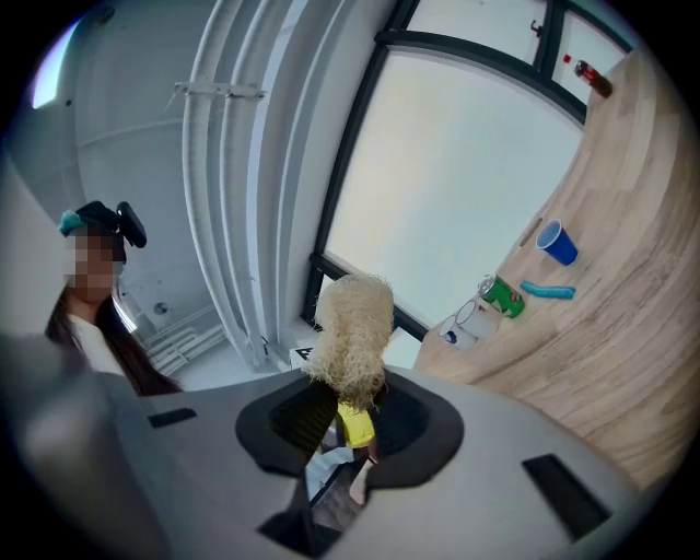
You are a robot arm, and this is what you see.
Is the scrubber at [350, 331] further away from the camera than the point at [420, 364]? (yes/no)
no
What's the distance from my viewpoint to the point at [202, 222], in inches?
26.6 inches
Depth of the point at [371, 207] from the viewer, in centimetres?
100.6 centimetres
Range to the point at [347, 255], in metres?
1.295 metres
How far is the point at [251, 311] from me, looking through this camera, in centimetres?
139.3 centimetres
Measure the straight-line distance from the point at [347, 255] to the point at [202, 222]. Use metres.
0.983 metres
